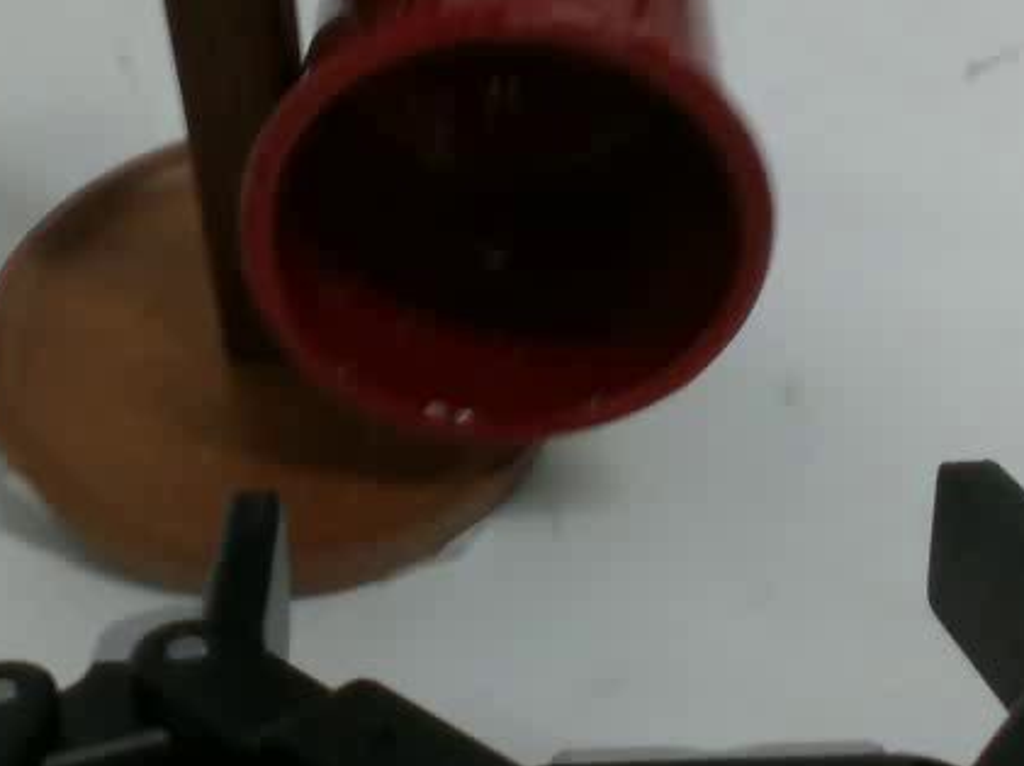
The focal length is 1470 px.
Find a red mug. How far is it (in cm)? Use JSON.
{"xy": [512, 207], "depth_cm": 35.5}
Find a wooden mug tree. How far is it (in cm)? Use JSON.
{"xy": [139, 397], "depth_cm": 34.5}
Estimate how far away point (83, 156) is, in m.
0.430
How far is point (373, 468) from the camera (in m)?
0.329
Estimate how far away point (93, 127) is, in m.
0.440
